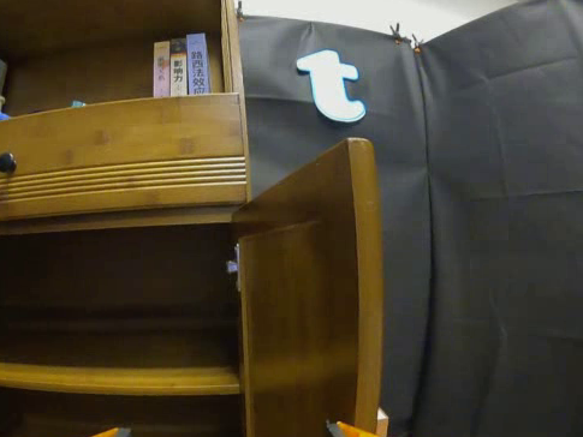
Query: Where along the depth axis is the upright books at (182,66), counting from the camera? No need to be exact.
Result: Looks like 40 centimeters.
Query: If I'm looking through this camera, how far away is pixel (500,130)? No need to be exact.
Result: I'd say 65 centimeters.
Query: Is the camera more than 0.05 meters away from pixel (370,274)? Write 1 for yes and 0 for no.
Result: 1
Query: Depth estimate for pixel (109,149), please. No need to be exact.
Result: 25 centimeters, roughly.
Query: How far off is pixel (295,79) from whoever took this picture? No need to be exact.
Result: Approximately 72 centimeters.
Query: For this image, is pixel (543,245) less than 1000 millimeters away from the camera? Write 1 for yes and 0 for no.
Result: 1
